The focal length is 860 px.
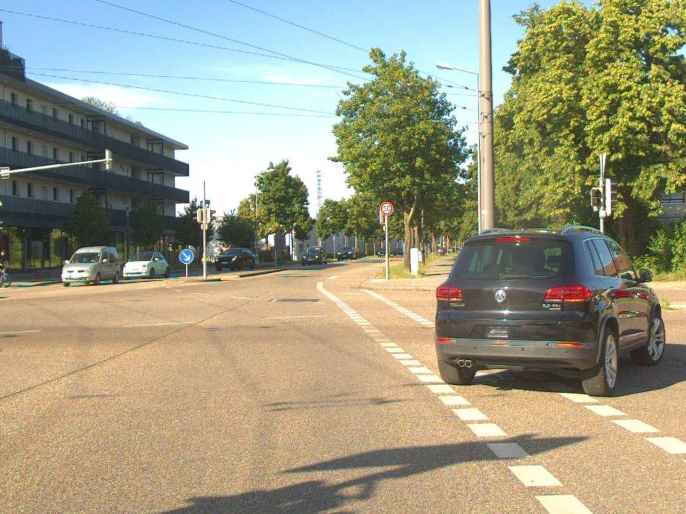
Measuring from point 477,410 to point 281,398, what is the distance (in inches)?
76.9

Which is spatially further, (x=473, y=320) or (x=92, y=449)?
(x=473, y=320)

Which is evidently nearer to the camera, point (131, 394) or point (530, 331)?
point (530, 331)

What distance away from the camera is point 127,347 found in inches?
512

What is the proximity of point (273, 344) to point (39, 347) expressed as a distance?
3.39 metres

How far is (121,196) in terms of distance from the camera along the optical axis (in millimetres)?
81075

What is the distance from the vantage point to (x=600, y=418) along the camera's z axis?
743 centimetres

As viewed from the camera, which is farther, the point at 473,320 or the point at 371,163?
the point at 371,163

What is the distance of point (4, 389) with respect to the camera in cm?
925

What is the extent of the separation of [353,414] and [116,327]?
928 centimetres

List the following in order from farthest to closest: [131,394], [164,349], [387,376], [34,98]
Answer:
[34,98] → [164,349] → [387,376] → [131,394]

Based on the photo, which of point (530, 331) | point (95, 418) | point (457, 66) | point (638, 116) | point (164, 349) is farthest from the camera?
point (457, 66)

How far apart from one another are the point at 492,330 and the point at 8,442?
14.4 feet

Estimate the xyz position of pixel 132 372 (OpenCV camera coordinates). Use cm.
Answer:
(-253, 132, 1059)

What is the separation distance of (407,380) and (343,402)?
3.99 ft

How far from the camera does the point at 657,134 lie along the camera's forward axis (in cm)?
3122

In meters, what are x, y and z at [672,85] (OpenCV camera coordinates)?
(11.97, -5.92, 30.58)

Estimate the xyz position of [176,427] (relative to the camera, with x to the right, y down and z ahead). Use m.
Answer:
(-1.38, 1.35, 7.30)

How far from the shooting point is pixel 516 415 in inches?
299

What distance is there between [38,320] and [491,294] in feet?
38.3

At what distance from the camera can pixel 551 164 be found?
1198 inches

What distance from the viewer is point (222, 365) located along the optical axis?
11.0 m

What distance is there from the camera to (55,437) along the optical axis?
6.97m
